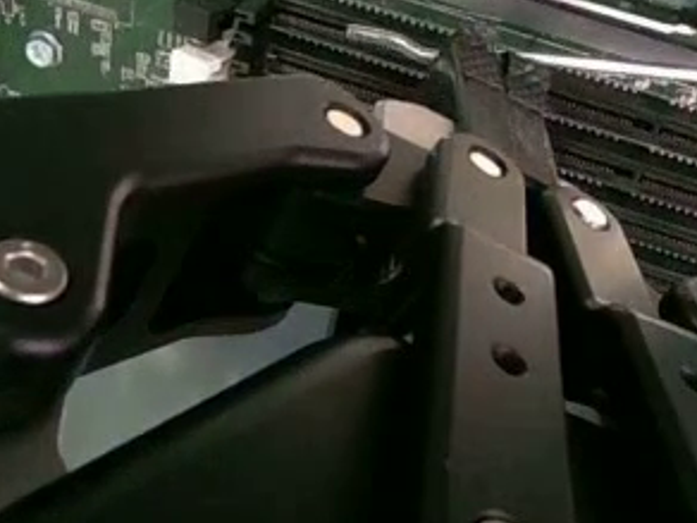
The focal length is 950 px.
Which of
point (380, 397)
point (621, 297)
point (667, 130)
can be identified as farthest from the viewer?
point (667, 130)

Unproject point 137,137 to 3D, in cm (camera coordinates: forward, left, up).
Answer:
(9.2, 2.0, 1.2)

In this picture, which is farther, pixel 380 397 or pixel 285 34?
pixel 285 34

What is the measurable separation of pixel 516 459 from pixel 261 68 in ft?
0.38

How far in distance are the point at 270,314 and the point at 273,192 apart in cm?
1.5

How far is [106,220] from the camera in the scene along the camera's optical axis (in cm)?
8.1

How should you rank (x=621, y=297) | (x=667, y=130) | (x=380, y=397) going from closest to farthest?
(x=380, y=397) < (x=621, y=297) < (x=667, y=130)

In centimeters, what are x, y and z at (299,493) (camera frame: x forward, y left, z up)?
(7.2, 0.3, -1.7)

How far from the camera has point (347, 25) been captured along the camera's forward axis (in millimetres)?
166

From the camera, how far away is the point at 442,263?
9.2 cm

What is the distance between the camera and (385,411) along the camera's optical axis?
8.2cm

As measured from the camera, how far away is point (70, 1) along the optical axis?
7.30 inches

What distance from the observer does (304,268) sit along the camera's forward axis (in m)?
0.11

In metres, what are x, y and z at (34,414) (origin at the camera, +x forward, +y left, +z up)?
(0.075, 0.024, -0.011)

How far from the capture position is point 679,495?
7.9 cm

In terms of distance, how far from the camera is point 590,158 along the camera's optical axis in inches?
6.64

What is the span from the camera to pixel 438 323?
0.09 m

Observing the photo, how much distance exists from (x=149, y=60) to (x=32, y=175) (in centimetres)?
11.2

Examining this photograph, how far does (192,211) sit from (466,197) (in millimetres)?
31

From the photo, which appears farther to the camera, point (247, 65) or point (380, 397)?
point (247, 65)
